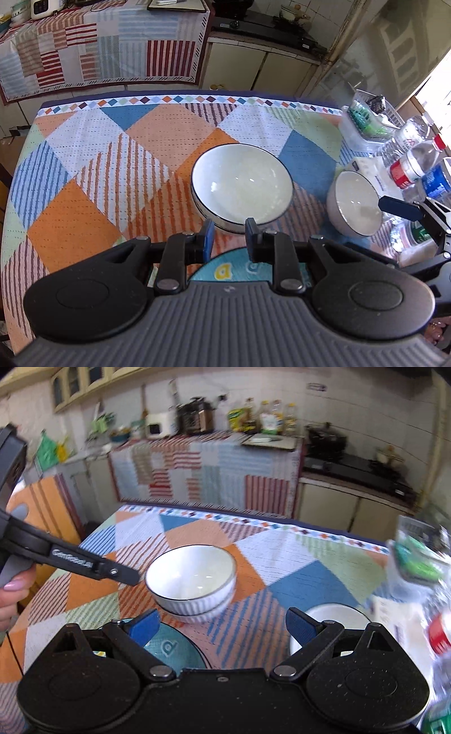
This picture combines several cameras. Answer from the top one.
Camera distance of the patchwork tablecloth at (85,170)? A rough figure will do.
0.27 meters
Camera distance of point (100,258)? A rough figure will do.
0.07 meters
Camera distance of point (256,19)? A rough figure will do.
1.00 meters
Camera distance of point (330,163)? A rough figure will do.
0.40 meters
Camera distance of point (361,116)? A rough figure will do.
0.39 meters
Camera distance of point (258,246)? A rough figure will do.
0.10 meters
